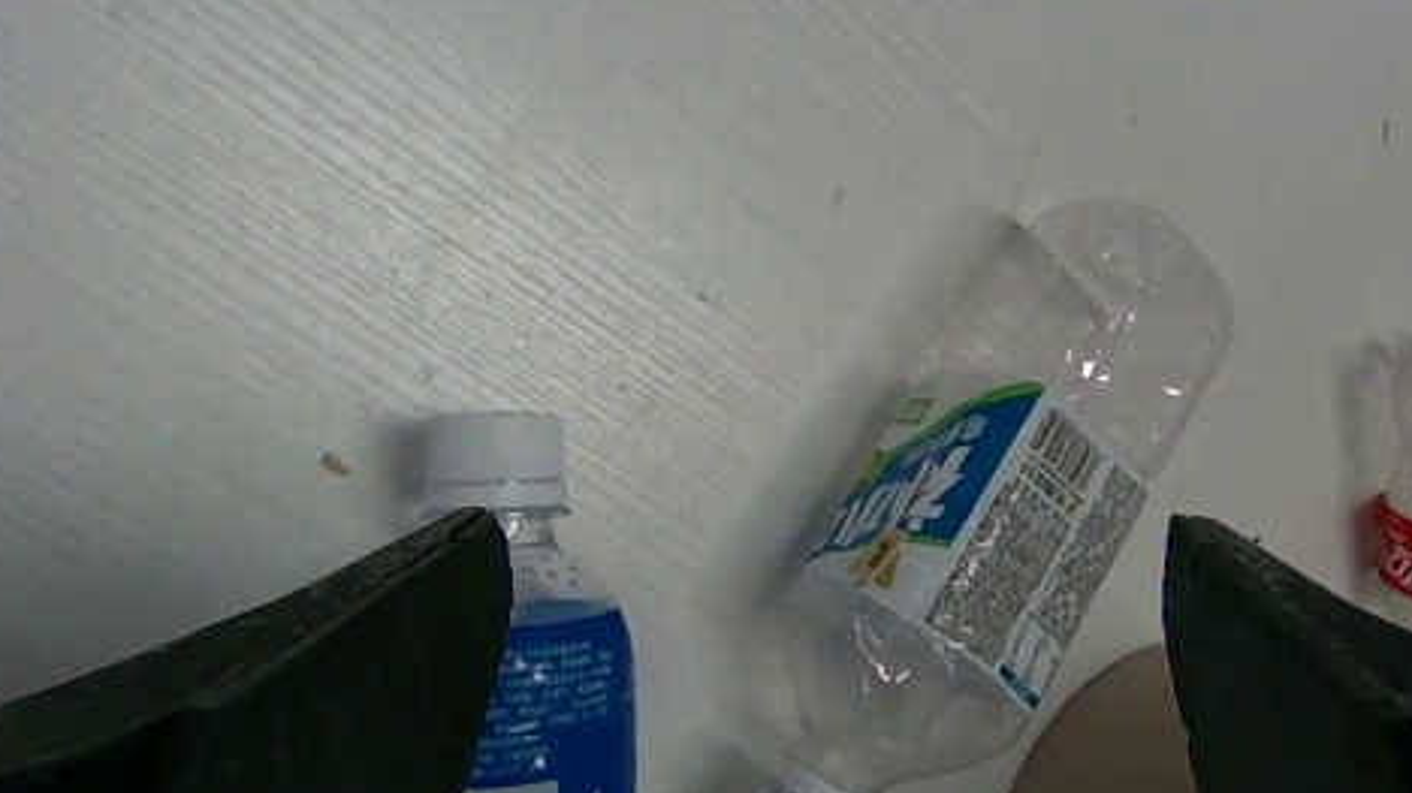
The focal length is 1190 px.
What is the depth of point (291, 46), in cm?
26.5
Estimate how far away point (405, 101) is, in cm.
27.9
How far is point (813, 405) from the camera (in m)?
0.339
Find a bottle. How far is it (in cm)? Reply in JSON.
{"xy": [945, 586], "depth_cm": 29.0}
